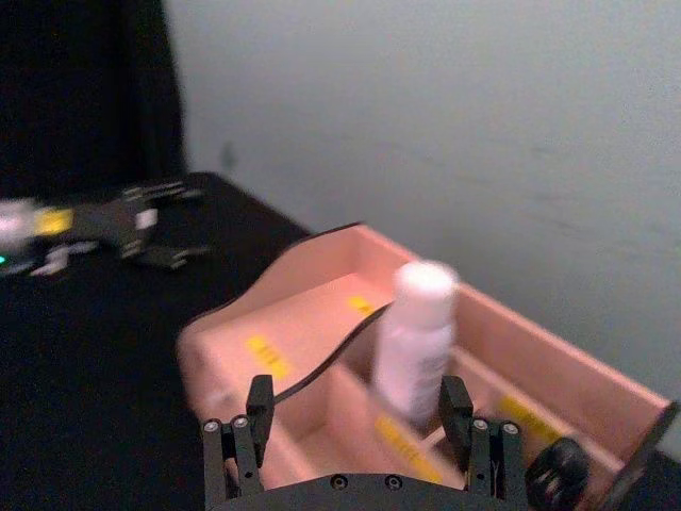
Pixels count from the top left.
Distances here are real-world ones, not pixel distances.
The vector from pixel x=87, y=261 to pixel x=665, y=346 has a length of 26.1 inches.
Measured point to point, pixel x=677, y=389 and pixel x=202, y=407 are 15.9 inches apart.
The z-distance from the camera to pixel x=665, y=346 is 13.5 inches.
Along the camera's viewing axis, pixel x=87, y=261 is 22.7 inches out.
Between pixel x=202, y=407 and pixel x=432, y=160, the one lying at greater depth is pixel x=432, y=160.
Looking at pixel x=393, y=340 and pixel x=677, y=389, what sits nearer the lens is pixel x=393, y=340.
